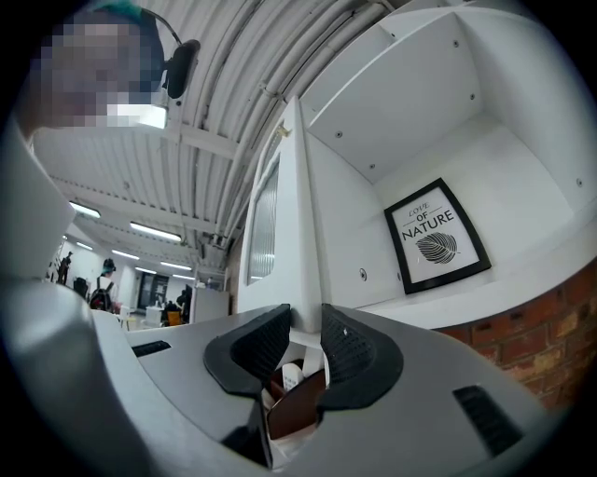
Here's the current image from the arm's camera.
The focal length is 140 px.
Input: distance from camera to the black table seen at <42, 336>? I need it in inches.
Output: The camera can't see the black table from here.
Input: For this image, determine the depth of the cabinet door seen at <296, 211>. I need it in inches.
Output: about 5.5 inches
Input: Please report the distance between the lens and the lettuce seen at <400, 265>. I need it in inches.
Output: I don't see the lettuce anywhere in the frame.
Input: camera to the point at <228, 305> distance pls
I need it in inches.
Output: about 74.8 inches
